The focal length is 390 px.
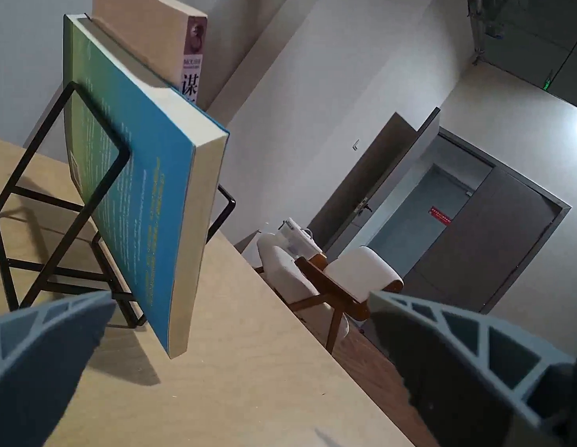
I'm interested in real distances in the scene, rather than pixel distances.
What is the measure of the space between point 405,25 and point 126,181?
2.534m

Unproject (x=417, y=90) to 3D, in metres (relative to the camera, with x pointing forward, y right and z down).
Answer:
(3.468, 1.198, -1.206)

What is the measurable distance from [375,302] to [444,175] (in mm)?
5970

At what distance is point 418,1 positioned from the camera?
2246 millimetres

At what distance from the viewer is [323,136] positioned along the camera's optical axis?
2414 mm

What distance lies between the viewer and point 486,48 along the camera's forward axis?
3901 mm

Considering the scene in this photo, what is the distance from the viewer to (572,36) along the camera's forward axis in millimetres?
4297

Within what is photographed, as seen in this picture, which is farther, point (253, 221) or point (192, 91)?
point (253, 221)

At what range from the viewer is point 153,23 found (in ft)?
0.648

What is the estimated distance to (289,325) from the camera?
56.8cm

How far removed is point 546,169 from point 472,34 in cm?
147.9

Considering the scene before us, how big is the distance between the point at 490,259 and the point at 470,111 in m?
1.508

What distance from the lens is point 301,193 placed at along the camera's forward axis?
3.166 m

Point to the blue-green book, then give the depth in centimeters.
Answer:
(133, 182), 22.3 centimeters

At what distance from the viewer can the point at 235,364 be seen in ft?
1.263

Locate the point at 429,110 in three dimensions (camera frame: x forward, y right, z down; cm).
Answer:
(393.0, 147.6, -114.7)

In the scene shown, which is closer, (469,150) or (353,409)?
(353,409)

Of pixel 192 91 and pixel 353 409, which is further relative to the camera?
pixel 353 409
